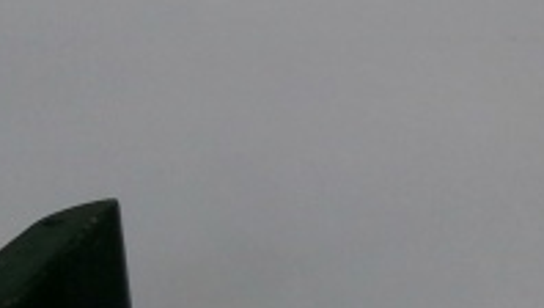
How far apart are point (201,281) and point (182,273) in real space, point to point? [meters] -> Around 0.008 m
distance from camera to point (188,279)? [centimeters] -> Around 20.6 cm
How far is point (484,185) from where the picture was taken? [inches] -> Around 9.9 in
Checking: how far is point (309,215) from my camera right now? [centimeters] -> Around 23.2 cm
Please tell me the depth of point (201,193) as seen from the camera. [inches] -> Around 9.4 in
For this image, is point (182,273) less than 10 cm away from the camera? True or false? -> False
